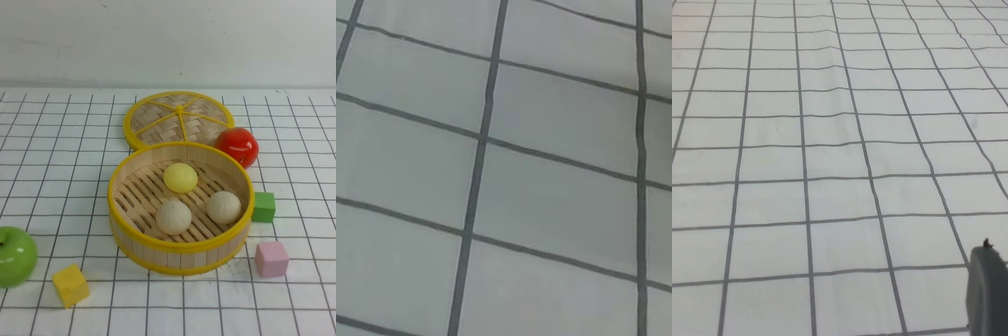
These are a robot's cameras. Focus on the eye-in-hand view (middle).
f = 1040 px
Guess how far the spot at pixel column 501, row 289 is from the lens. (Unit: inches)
About 10.7 in
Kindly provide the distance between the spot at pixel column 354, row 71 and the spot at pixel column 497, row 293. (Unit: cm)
About 8.8 cm
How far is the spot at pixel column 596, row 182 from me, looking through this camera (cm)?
About 31.3 cm
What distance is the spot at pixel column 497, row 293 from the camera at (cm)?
About 27.0 cm
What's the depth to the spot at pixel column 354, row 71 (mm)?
About 316 mm
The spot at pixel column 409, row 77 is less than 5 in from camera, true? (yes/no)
No
